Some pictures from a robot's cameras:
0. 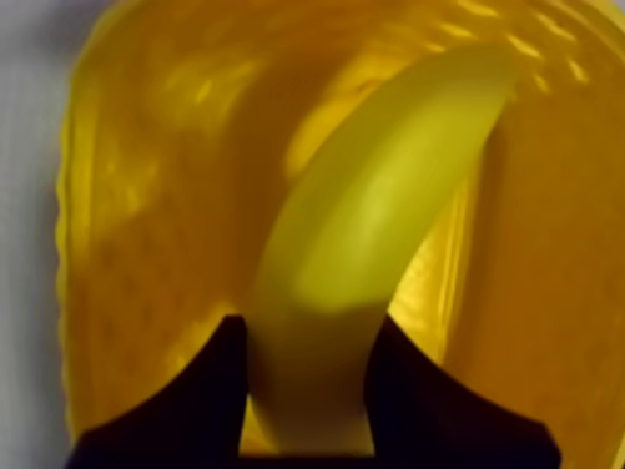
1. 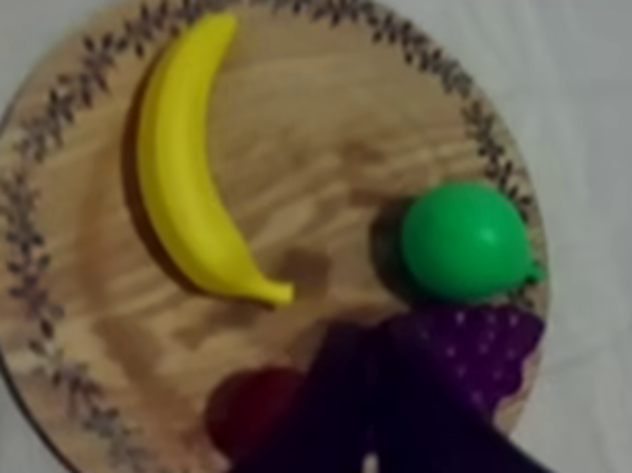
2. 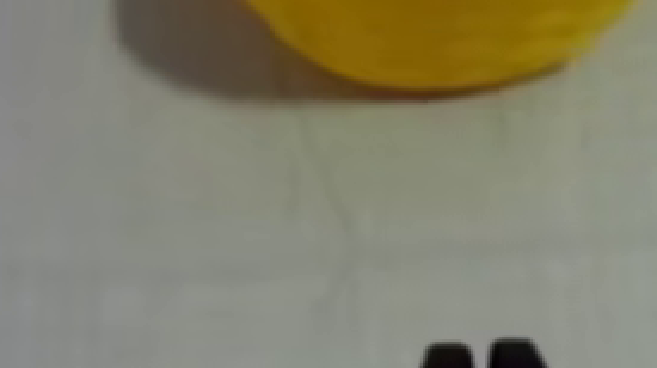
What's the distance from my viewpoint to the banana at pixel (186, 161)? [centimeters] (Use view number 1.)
38.1 centimeters
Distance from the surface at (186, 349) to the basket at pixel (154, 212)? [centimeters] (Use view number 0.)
5.9 centimeters
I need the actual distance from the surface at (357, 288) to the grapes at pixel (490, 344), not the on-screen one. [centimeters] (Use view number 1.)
8.2 centimeters
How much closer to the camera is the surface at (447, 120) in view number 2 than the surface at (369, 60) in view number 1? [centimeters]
11.2 centimeters
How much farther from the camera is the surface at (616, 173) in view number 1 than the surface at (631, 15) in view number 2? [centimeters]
17.3 centimeters
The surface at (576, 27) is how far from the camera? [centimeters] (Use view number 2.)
31.6 centimeters
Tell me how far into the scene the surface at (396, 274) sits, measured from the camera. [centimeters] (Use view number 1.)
46.0 centimeters
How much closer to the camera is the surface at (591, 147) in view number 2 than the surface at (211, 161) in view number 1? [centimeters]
6.9 centimeters
